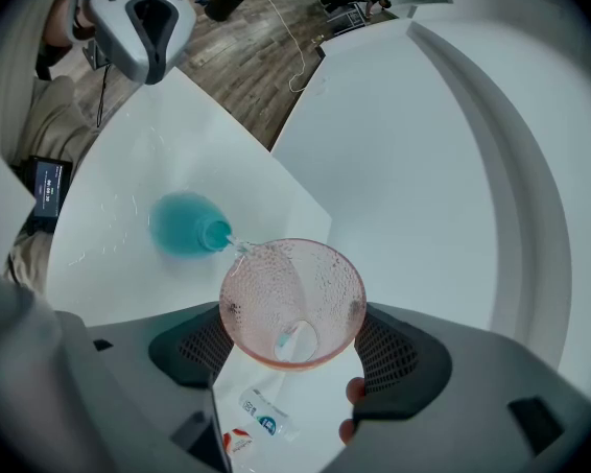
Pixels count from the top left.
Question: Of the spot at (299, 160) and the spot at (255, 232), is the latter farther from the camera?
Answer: nope

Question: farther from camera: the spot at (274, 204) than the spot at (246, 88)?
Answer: nope

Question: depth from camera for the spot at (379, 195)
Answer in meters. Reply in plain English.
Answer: It's 0.564 m away.

